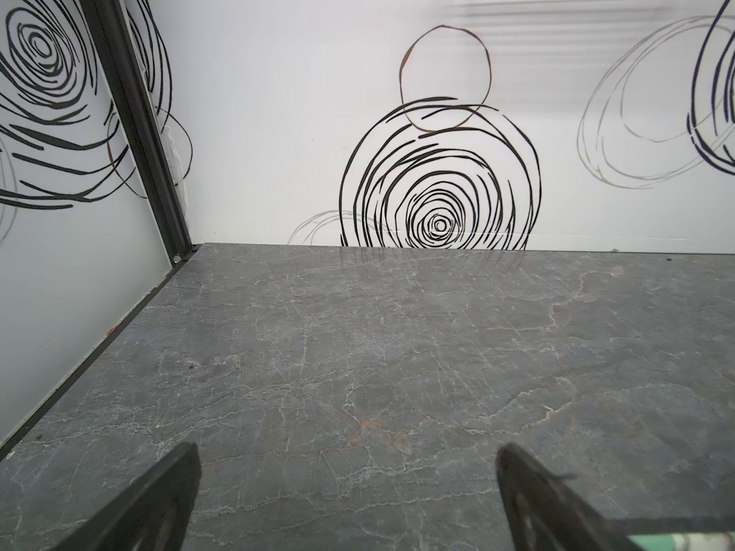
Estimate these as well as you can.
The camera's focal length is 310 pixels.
(1) Say the depth of the point at (x=134, y=58).
(A) 60.5 cm
(B) 38.1 cm
Solution: (B)
(2) what depth is the point at (x=567, y=87) at
(A) 70.7 cm
(B) 42.9 cm
Solution: (B)
(3) Say which is nearer to the lens: the point at (x=687, y=272) or the point at (x=70, y=88).
(A) the point at (x=70, y=88)
(B) the point at (x=687, y=272)
Solution: (A)
(4) Tell me the distance from the camera to the point at (x=517, y=337).
(A) 32.0 cm
(B) 19.7 cm
(C) 52.0 cm
Solution: (A)
